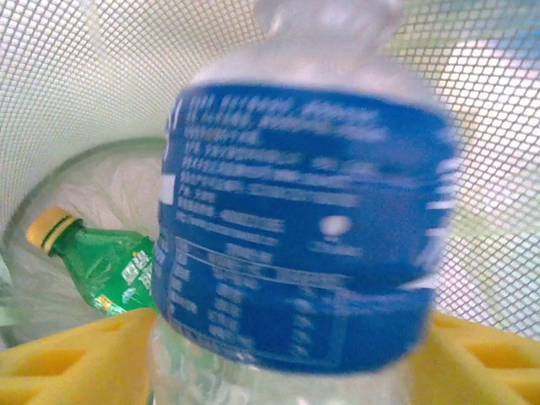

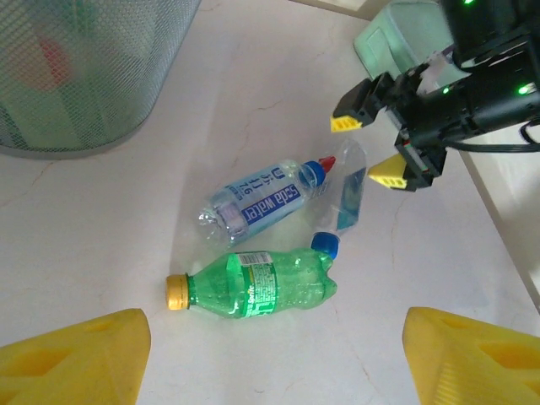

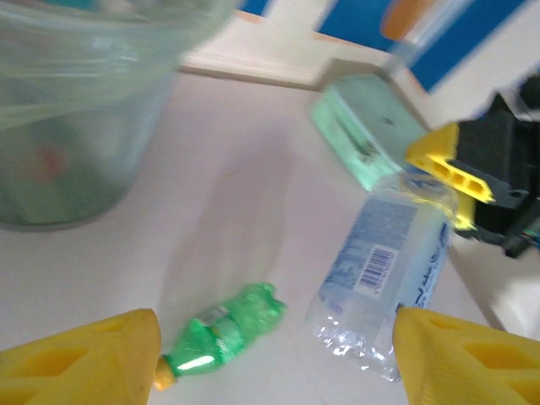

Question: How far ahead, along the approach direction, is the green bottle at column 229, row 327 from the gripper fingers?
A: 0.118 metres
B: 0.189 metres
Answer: B: 0.189 metres

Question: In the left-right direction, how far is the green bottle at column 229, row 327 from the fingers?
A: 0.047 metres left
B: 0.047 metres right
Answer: A: 0.047 metres left

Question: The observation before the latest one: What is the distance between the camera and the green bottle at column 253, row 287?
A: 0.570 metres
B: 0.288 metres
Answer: B: 0.288 metres

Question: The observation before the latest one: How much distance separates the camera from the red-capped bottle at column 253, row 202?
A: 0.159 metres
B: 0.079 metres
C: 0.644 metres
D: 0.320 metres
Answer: D: 0.320 metres

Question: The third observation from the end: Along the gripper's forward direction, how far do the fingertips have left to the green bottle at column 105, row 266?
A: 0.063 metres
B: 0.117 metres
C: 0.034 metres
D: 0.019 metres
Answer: B: 0.117 metres

